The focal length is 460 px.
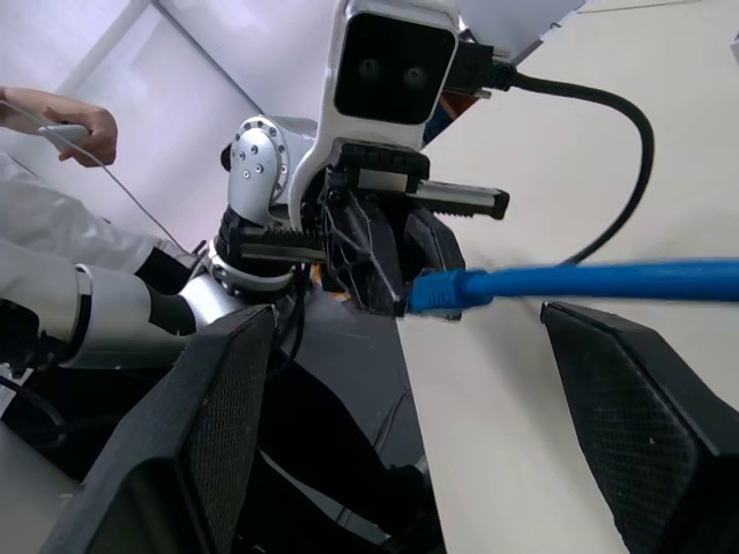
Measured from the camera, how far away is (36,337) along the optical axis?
259mm

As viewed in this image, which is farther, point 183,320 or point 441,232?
point 183,320

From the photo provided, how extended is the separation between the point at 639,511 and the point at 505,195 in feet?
0.542

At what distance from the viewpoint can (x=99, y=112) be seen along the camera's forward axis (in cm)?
80.3

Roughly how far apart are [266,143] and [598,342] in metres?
0.233

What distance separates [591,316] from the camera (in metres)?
0.084

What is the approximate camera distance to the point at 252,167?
0.907ft

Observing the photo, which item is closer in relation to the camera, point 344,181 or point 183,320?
point 344,181

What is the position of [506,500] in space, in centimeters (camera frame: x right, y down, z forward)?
(7.0, 11.1, 22.3)

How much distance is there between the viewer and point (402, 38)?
6.06 inches

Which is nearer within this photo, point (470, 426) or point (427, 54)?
point (427, 54)

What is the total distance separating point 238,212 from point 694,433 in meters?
0.269

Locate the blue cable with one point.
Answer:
[584, 282]

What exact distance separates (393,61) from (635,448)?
139 millimetres

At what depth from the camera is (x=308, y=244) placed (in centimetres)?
21.1

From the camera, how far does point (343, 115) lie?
0.171 metres

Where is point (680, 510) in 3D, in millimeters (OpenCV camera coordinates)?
(43, 32, 61)

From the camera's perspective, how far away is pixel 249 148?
0.905 feet
